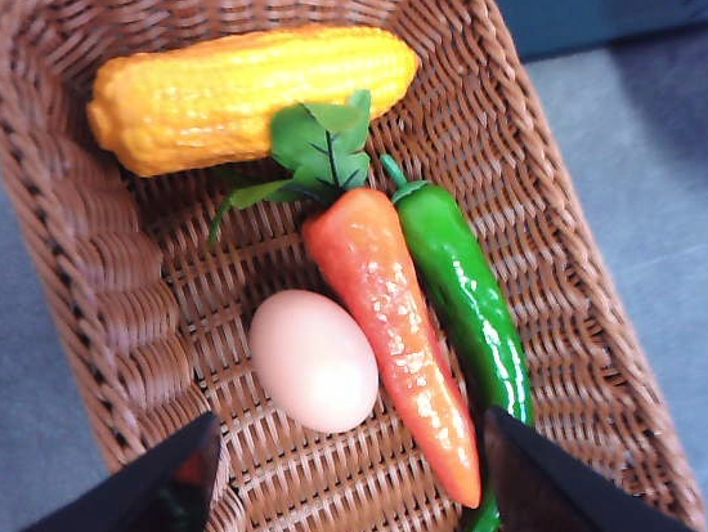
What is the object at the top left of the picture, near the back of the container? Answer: It is a yellow ear of corn, which looks like a toy.
How far is the basket at (x=101, y=296) from where the picture was taken, in cm? Answer: 19.4
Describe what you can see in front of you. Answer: I see a brown woven basket holding shiny food items that look like toys: a yellow ear of corn, an orange carrot with green leaves, a long green chili pepper and a pale egg. The dark tips of my gripper show at the bottom of the view, and the basket sits on a grey-blue surface.
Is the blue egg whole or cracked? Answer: The egg looks whole, but it is pale pinkish, not blue.
Can you tell how far the glossy carrot at (x=390, y=322) is from the camera, in cm? Answer: 23.2
